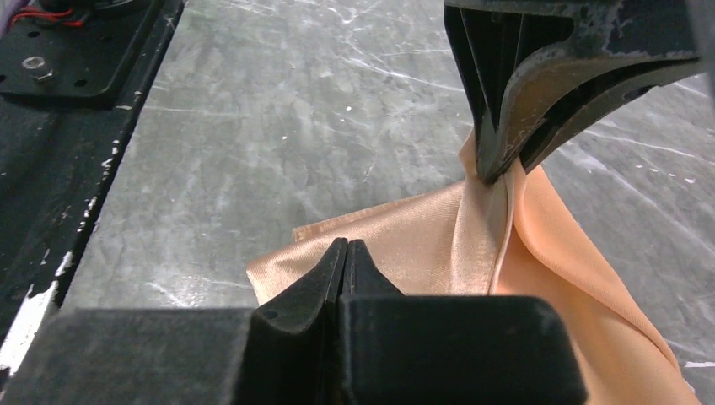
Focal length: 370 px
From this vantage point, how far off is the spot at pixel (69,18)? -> It's 225 mm away.
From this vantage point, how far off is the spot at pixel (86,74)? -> It's 204 mm away.
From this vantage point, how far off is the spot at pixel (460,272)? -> It's 156 mm away.
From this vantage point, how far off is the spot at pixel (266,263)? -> It's 161 mm away.
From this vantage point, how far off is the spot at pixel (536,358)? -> It's 30 mm away.
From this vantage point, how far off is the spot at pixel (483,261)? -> It's 153 mm away.
